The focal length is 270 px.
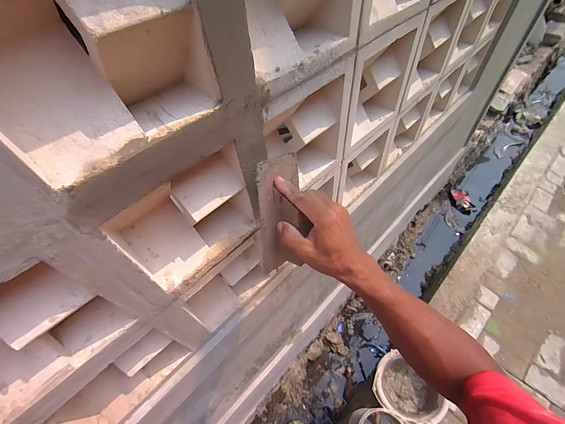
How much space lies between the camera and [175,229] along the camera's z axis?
36.7 centimetres

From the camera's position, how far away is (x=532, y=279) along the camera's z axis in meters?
1.304

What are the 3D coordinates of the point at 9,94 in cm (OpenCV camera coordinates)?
(-19.5, -8.4, 19.1)

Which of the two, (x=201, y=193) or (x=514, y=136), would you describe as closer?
(x=201, y=193)

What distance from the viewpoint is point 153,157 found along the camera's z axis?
0.793 ft

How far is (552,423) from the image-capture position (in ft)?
0.797

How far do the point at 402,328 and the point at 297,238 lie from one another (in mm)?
172

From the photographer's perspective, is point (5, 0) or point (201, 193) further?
point (201, 193)

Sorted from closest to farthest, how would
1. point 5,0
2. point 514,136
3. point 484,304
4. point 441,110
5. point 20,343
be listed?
point 5,0 < point 20,343 < point 441,110 < point 484,304 < point 514,136

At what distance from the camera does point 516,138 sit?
2.170m

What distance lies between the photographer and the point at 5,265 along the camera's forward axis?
0.664ft

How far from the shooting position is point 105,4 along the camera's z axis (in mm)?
176

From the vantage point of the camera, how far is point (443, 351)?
1.054 feet

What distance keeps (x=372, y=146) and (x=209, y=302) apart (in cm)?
49.6

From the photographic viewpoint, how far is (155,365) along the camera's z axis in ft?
1.585

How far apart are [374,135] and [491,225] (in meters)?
1.374

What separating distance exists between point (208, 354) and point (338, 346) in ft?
3.859

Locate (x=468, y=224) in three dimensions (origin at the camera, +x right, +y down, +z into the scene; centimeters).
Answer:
(127.3, 8.8, 183.8)

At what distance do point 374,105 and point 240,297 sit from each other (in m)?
0.472

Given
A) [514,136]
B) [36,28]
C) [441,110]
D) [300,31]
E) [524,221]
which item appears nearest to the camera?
[36,28]

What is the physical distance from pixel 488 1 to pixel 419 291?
1487 millimetres

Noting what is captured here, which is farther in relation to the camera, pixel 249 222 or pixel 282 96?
pixel 249 222

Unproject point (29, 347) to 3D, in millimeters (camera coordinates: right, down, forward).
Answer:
(-277, 148, 293)
